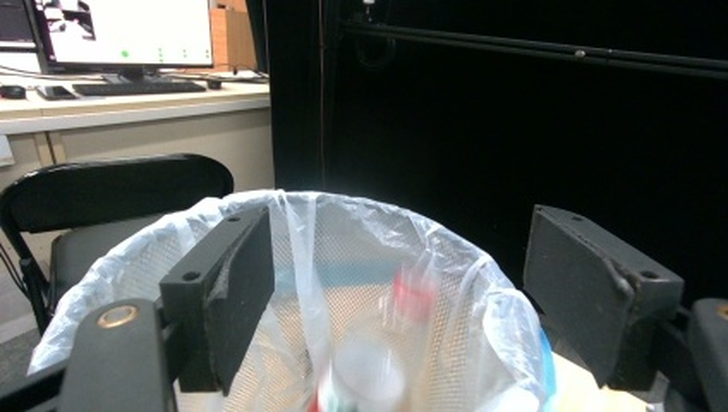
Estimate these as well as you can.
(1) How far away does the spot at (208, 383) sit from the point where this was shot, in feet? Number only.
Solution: 0.2
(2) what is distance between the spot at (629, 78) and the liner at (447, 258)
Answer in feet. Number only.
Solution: 3.3
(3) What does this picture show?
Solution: It shows an open gripper above a mesh bin lined with a translucent plastic bag, with a blurry clear object with red parts inside the bin area.
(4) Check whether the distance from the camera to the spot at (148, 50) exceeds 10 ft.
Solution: no
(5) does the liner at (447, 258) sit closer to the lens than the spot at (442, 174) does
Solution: yes
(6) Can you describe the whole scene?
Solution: Two dark gripper jaws are spread apart over a mesh bin with a thin whitish plastic bag, and a clear object with red parts is blurred as if moving. Behind the bin on the left are a black chair and a desk with a monitor and keyboard. A large black surface fills the background on the right.
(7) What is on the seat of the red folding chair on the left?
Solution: The chair on the left is black, not red, and no object can be seen on the visible part of its seat.
